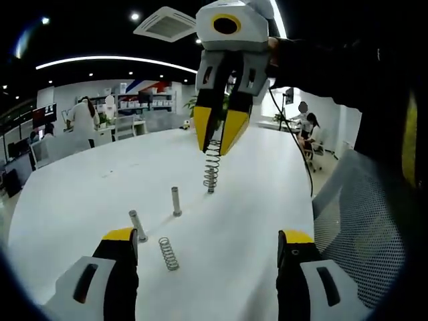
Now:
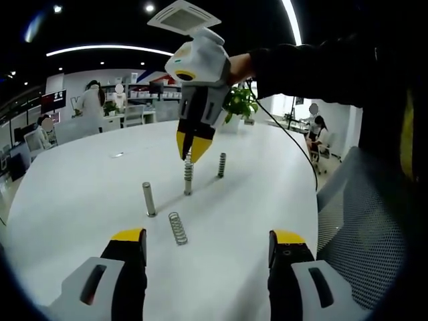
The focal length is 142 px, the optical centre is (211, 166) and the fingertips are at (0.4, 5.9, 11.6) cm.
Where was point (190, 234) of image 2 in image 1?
[182, 257]
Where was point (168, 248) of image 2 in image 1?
[159, 273]
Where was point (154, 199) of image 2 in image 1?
[143, 225]
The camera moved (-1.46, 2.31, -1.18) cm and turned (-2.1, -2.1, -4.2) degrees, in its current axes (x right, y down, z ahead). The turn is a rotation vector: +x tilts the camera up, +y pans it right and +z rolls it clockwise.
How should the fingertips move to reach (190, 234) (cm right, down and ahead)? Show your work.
In image 1: (182, 257)
Lens distortion: too large to triangulate
Depth ≈ 18.1 cm
Right of the camera ≈ -2.9 cm
Down from the camera ≈ 9.5 cm
Offset = (right, down, depth) - fingertips = (-2.9, 9.5, 18.1) - (0.4, 5.9, 11.6) = (-3.3, 3.6, 6.5) cm
Between the fingers? no
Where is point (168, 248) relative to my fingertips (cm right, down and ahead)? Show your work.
In image 1: (159, 273)
Lens distortion: too large to triangulate
Depth ≈ 15.3 cm
Right of the camera ≈ -5.5 cm
Down from the camera ≈ 10.5 cm
Offset = (right, down, depth) - fingertips = (-5.5, 10.5, 15.3) - (0.4, 5.9, 11.6) = (-5.9, 4.6, 3.7) cm
Between the fingers? no
